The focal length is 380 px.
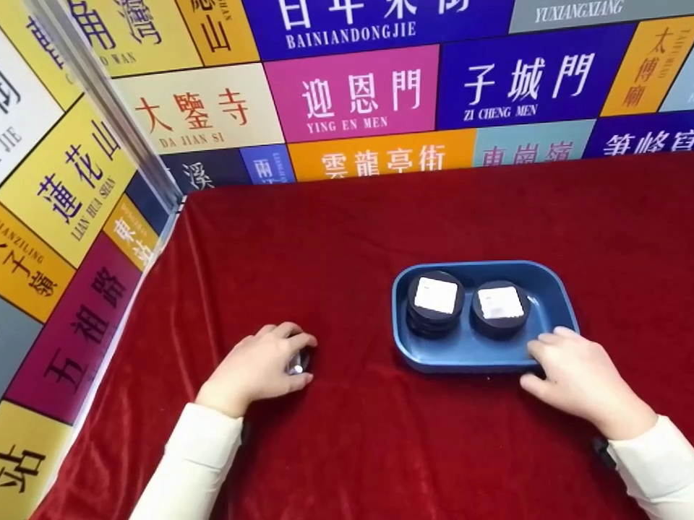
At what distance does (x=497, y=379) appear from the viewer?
0.528 metres

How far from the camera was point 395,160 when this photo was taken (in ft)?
2.689

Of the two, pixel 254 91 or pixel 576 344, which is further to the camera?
pixel 254 91

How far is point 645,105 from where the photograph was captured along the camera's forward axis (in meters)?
0.706

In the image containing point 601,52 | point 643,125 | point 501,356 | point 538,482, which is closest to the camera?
point 538,482

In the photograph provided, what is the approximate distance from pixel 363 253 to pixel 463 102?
1.123 feet

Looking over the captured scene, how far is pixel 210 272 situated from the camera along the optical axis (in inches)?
28.33

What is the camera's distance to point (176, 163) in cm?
85.5

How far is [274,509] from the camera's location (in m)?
0.467

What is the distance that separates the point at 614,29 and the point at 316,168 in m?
0.583

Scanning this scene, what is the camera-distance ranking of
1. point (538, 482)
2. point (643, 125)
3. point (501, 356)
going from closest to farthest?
1. point (538, 482)
2. point (501, 356)
3. point (643, 125)

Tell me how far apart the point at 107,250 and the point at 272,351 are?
446 millimetres

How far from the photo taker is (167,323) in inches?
26.17

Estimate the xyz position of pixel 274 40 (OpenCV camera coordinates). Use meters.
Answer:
(-0.121, -0.366, 0.645)

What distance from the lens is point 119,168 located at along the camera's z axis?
0.766m

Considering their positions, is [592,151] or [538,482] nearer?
[538,482]

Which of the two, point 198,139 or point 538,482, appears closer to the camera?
point 538,482

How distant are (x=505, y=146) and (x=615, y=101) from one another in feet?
0.657

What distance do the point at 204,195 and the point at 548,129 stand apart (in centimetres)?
74.9

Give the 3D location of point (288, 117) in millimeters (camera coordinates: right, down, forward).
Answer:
(-115, -281, 760)

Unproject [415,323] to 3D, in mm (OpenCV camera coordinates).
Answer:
(106, 97, 580)

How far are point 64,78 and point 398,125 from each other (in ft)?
1.920

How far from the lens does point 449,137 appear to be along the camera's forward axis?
783mm
